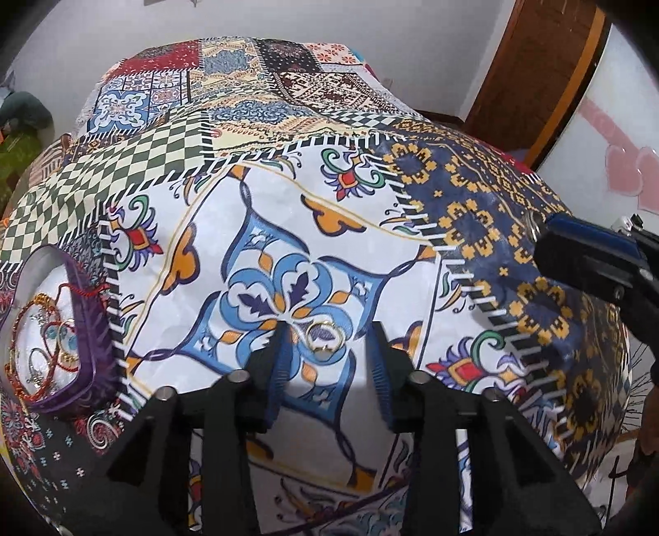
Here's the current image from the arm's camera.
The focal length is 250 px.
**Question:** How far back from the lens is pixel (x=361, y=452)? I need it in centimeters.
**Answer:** 9.4 cm

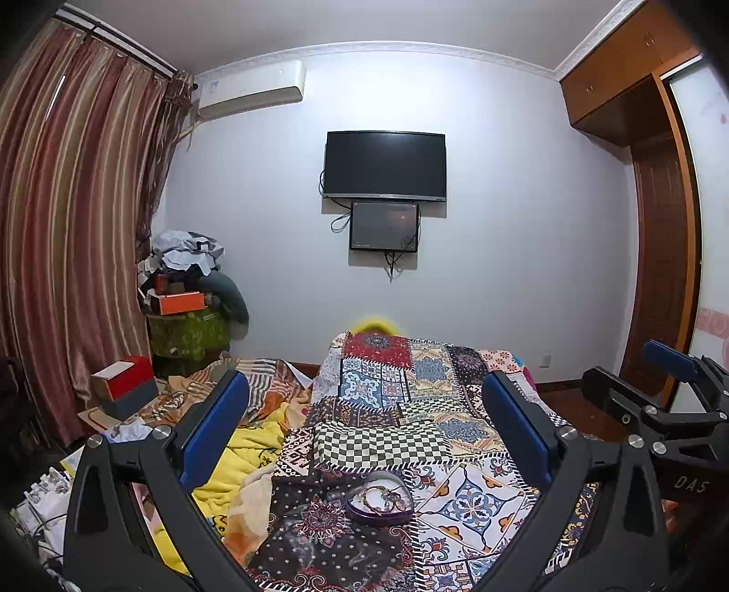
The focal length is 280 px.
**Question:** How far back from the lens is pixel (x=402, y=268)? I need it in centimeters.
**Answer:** 168.8 cm

